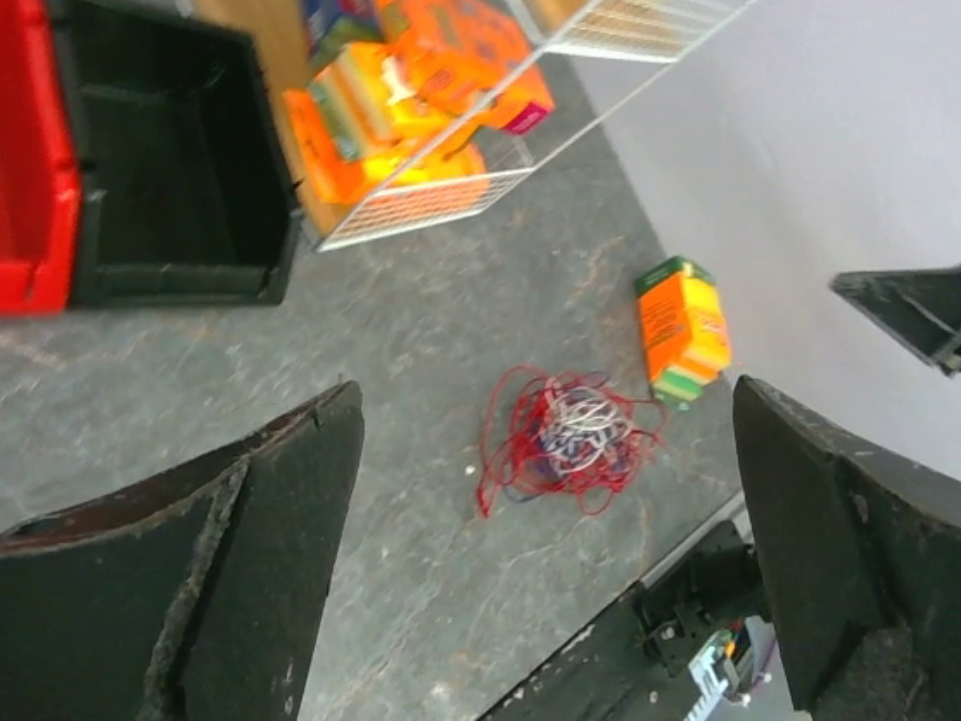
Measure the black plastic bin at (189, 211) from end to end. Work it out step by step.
Actual size ≈ 18.0 cm
Endpoints: (163, 10), (190, 303)
Size in pixels = √((190 − 163)² + (303 − 10)²) = 294 px
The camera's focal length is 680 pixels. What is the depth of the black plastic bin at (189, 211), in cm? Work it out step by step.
Distance from the camera = focal length × actual size / size in pixels = 680 × 18.0 / 294 = 41.6 cm
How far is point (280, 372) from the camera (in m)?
0.449
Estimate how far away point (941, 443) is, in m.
0.795
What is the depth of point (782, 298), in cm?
87.9
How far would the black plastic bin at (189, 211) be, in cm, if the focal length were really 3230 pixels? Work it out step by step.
Distance from the camera = focal length × actual size / size in pixels = 3230 × 18.0 / 294 = 197.8 cm
